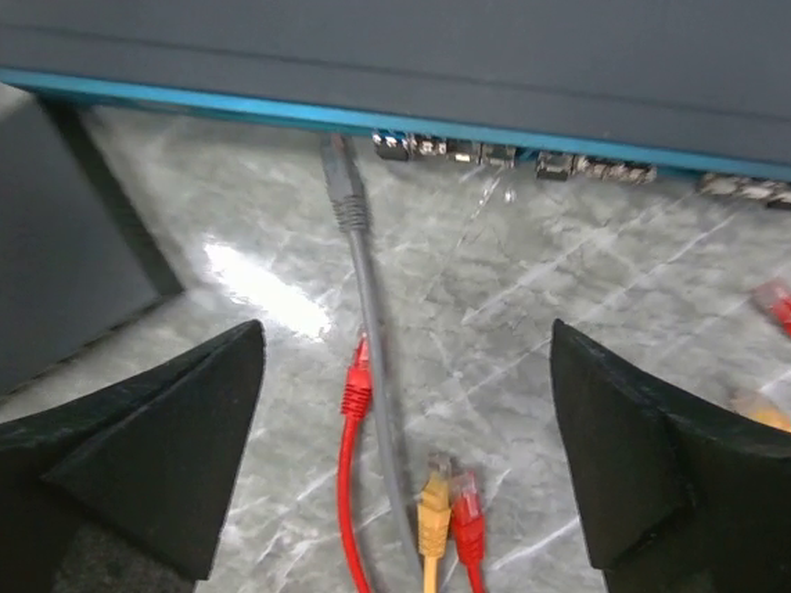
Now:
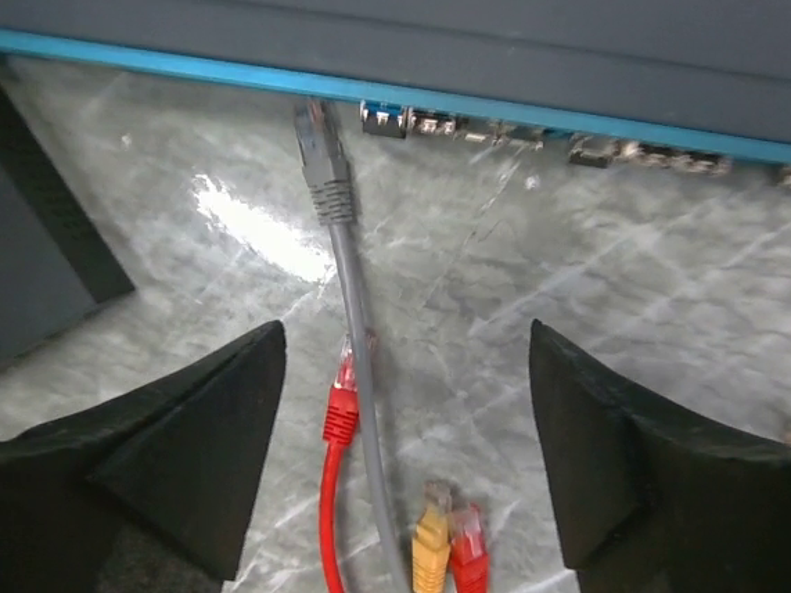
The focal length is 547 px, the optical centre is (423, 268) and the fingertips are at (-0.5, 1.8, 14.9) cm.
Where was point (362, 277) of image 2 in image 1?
[373, 276]
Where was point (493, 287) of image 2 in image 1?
[481, 282]
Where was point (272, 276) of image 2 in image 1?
[299, 276]
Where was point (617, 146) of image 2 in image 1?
[572, 162]
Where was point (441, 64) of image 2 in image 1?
[434, 100]
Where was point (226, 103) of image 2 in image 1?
[265, 137]
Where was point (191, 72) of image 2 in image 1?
[238, 108]
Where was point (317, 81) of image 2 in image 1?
[340, 114]
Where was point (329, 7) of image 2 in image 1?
[349, 60]
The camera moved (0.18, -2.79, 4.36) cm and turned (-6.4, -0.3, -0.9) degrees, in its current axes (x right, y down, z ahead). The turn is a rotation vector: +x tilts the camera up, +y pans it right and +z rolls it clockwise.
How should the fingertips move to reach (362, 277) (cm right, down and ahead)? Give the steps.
Same point in image 1: (373, 276)
Lens distortion: small
Without the rotation = (373, 276) rotated by (6.4, 0.3, 0.9) degrees = (376, 214)
Parallax in y = 214 - 277 = -63 px
Pixels from centre = 214 - 268 = -54 px
Depth = (focal length * move down - pixels from centre * move ahead) / parallax = (547 * (-2.79) - (-54) * 4.36) / (-63) = (-1526.13 - (-235.44)) / (-63) = -1290.69 / (-63) = 20.5 cm
Right of the camera = (x - centre x) * depth / focal length = (362 - 423) * 20.5 / 547 = -2.3 cm
Down from the camera = (y - centre y) * depth / focal length = (277 - 268) * 20.5 / 547 = 0.3 cm
From the fingertips = (right, down, depth) - fingertips = (-2.3, 0.3, 20.5) - (-0.5, 1.8, 14.9) = (-1.8, -1.5, 5.6) cm
Between the fingers? no
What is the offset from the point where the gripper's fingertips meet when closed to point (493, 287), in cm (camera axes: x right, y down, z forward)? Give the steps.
Same point in image 1: (481, 282)
Lens distortion: small
Without the rotation = (481, 282) rotated by (6.4, 0.3, 0.9) degrees = (484, 222)
Parallax in y = 222 - 287 = -65 px
Pixels from centre = 222 - 268 = -46 px
Depth = (focal length * move down - pixels from centre * move ahead) / parallax = (547 * (-2.79) - (-46) * 4.36) / (-65) = (-1526.13 - (-200.56)) / (-65) = -1325.57 / (-65) = 20.4 cm
Right of the camera = (x - centre x) * depth / focal length = (493 - 423) * 20.4 / 547 = 2.6 cm
Down from the camera = (y - centre y) * depth / focal length = (287 - 268) * 20.4 / 547 = 0.7 cm
From the fingertips = (right, down, depth) - fingertips = (2.6, 0.7, 20.4) - (-0.5, 1.8, 14.9) = (3.1, -1.1, 5.5) cm
Between the fingers? no
